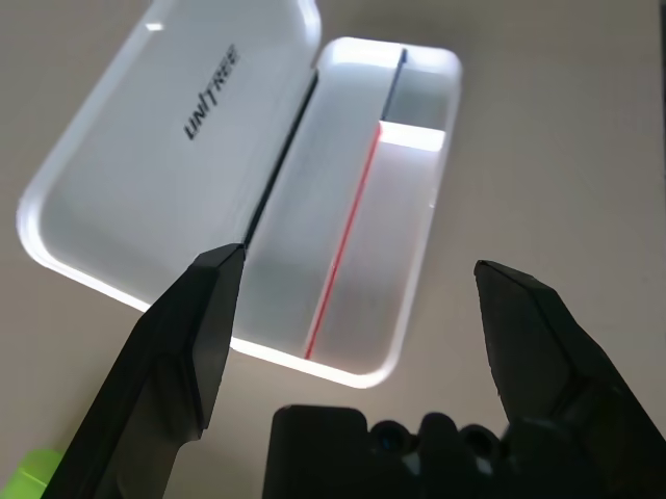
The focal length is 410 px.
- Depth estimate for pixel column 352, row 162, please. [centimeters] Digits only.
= 22.9
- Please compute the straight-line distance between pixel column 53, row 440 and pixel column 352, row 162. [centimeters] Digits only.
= 20.2
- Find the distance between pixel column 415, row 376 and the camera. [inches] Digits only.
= 7.1
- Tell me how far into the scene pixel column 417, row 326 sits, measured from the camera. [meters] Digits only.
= 0.190
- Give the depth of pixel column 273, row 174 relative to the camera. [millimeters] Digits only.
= 227
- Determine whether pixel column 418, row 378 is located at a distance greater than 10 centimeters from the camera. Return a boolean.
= true
